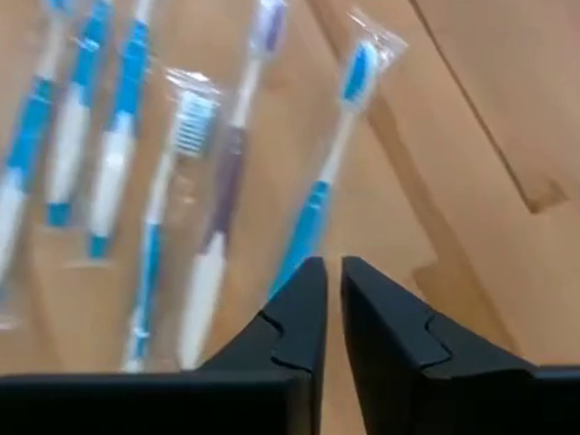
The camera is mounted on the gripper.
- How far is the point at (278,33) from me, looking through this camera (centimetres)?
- 21.6 centimeters
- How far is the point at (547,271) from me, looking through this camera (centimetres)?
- 18.4 centimeters
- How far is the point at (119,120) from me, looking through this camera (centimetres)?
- 22.1 centimeters
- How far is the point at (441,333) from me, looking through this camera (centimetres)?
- 6.7 centimeters
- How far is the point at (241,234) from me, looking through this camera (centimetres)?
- 20.7 centimeters
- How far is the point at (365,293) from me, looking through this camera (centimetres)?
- 8.3 centimeters
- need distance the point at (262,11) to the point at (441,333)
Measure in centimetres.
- 19.6 centimeters
